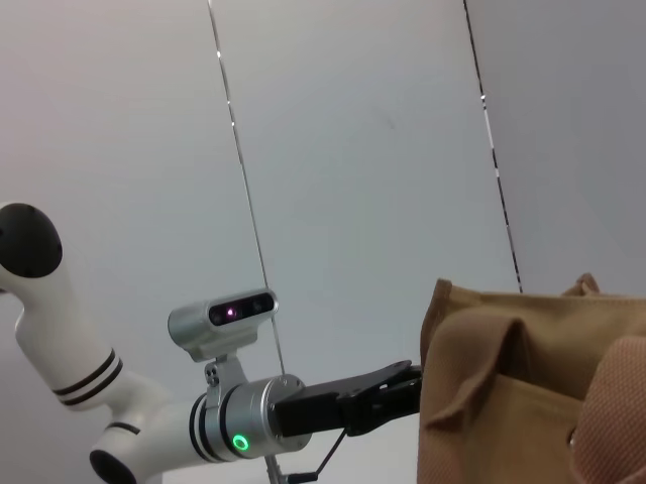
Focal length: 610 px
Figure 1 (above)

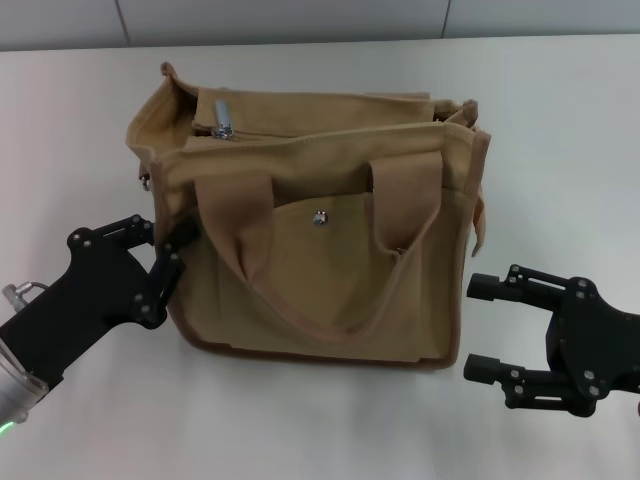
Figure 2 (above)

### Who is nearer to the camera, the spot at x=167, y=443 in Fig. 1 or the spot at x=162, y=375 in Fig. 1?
The spot at x=167, y=443 in Fig. 1 is nearer.

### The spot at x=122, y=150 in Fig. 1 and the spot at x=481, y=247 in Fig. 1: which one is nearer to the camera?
The spot at x=122, y=150 in Fig. 1, it seems.

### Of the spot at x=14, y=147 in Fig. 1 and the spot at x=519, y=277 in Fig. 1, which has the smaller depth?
Should be the spot at x=14, y=147 in Fig. 1.

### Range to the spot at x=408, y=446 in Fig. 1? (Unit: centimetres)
Its depth is about 80.8 cm.

